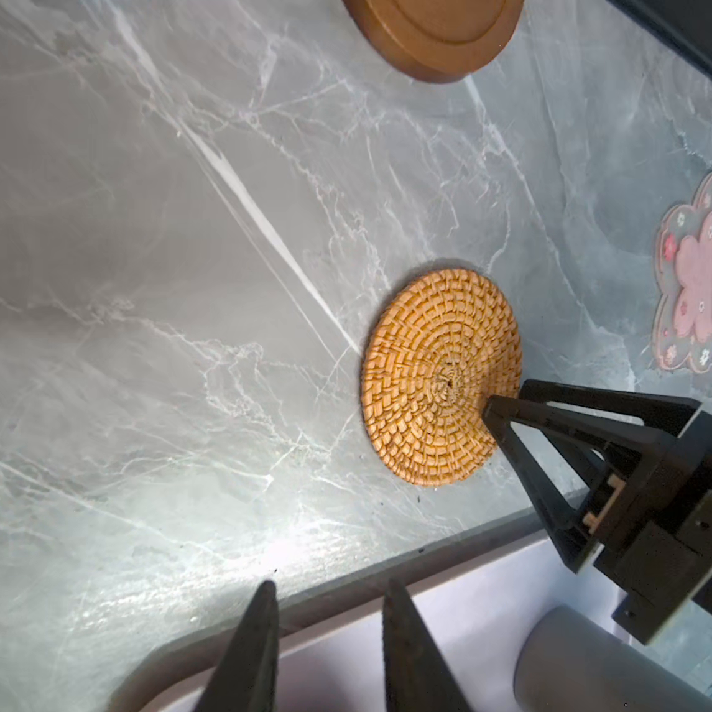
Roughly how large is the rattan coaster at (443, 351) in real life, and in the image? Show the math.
Physical size ≈ 10.4 cm
Opposite edges: (399, 476), (480, 275)
Size in pixels = √((480 − 399)² + (476 − 275)²) = 217 px
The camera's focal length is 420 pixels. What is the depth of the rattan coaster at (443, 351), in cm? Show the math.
Depth = focal length × physical size ÷ size in pixels = 420 × 10.4 ÷ 217 = 20.1 cm
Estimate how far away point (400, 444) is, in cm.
20.4
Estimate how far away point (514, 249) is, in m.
0.232
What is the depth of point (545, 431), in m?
0.199
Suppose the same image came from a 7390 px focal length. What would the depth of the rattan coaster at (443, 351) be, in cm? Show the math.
Depth = focal length × physical size ÷ size in pixels = 7390 × 10.4 ÷ 217 = 354.2 cm
